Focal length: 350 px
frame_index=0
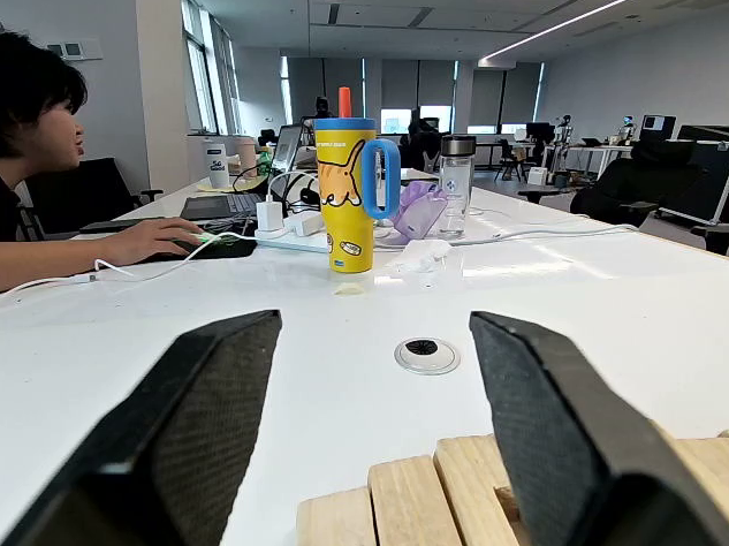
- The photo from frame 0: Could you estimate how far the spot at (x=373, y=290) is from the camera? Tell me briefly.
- I'd estimate 18.3 in.
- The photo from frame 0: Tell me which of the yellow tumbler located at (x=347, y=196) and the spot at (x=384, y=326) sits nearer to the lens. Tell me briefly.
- The nearer one is the spot at (x=384, y=326).
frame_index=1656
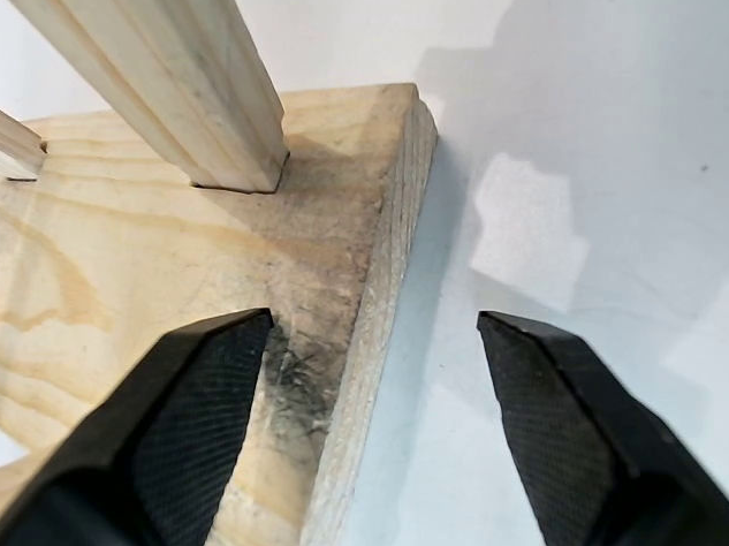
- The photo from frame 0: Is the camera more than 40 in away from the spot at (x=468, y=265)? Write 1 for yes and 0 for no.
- 0
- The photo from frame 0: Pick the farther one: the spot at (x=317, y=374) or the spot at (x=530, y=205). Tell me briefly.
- It's the spot at (x=530, y=205).
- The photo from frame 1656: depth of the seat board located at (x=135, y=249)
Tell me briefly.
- Depth: 5.1 in.
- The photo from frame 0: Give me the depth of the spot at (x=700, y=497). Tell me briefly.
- 1.5 in from the camera.
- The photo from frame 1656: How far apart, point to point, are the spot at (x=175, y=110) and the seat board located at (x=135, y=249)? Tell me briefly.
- Around 2.4 in, point to point.
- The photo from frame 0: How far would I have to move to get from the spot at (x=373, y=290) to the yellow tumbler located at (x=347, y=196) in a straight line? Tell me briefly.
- The distance is about 5.3 in.
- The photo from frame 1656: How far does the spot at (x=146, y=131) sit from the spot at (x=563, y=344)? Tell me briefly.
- About 4.9 in apart.
